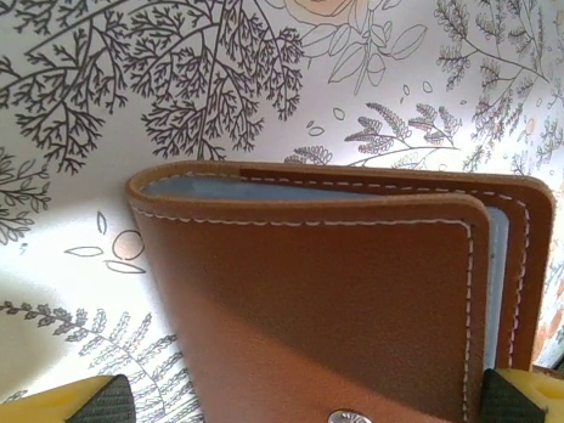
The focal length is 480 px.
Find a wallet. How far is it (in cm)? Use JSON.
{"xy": [343, 303], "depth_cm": 8.5}
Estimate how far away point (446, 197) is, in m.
0.07
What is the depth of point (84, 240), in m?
0.10
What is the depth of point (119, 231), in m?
0.10
